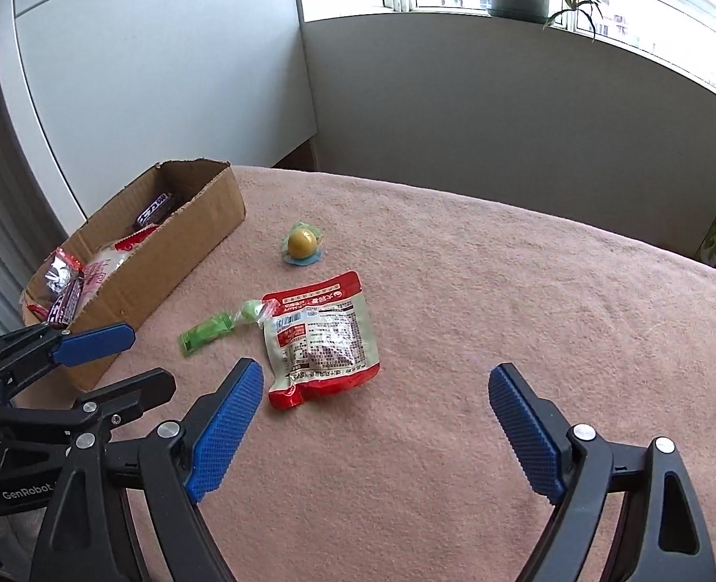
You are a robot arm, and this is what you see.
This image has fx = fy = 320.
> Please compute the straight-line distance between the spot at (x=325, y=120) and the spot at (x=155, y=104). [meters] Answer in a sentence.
The estimated distance from the spot at (x=155, y=104) to the spot at (x=325, y=120) is 0.473 m.
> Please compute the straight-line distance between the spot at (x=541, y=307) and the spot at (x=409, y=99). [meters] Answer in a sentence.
The estimated distance from the spot at (x=409, y=99) to the spot at (x=541, y=307) is 0.603 m.
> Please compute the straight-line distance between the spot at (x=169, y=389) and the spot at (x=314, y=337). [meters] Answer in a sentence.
The estimated distance from the spot at (x=314, y=337) to the spot at (x=169, y=389) is 0.097 m.
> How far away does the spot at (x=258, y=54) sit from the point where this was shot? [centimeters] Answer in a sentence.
From the viewpoint of this photo, the spot at (x=258, y=54) is 51.0 cm away.
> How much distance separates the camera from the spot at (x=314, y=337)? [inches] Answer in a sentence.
Along the camera's viewing axis, the spot at (x=314, y=337) is 8.0 in out.
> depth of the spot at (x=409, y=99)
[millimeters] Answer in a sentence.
Seen from the camera, the spot at (x=409, y=99) lies at a depth of 621 mm.
